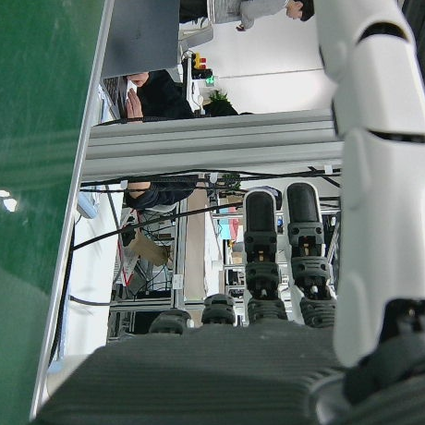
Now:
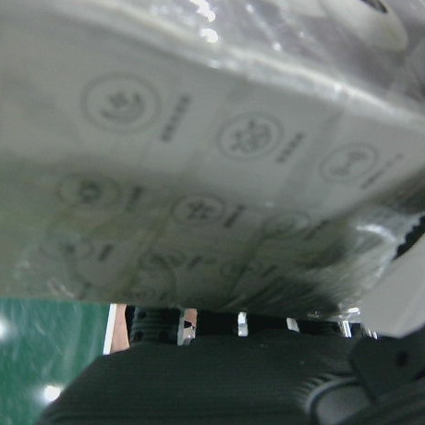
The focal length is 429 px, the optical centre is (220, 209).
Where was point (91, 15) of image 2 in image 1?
out of view
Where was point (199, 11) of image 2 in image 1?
out of view
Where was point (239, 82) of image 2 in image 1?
out of view
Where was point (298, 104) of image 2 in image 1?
out of view
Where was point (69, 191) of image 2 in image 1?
out of view
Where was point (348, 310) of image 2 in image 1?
out of view
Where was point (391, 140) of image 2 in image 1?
out of view
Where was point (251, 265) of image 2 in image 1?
out of view
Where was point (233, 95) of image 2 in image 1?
out of view
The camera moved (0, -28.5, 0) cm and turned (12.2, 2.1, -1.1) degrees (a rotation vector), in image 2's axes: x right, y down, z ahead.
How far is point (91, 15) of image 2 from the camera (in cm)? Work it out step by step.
Match in image 1: out of view, so can't triangulate
Depth by eye ≈ 6.2 cm
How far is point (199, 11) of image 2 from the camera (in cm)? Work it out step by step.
Match in image 1: out of view, so can't triangulate
Depth by eye ≈ 7.2 cm
